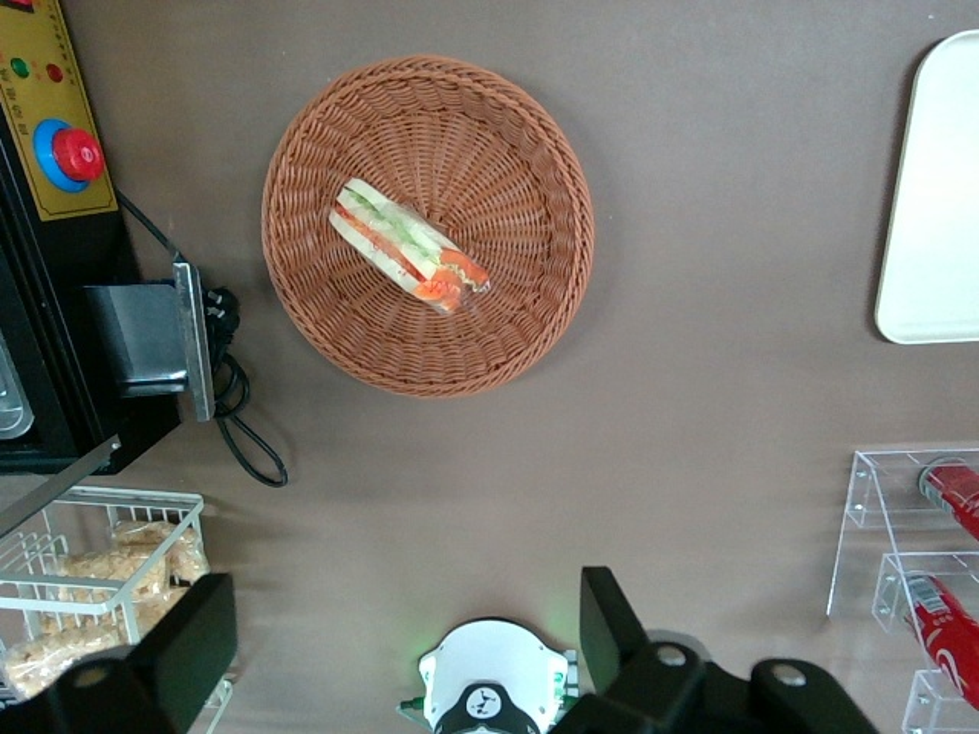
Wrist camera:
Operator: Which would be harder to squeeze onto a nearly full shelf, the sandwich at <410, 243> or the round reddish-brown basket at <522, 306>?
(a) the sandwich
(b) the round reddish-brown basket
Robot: (b)
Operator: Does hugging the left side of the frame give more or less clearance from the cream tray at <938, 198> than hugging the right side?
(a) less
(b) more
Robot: (b)
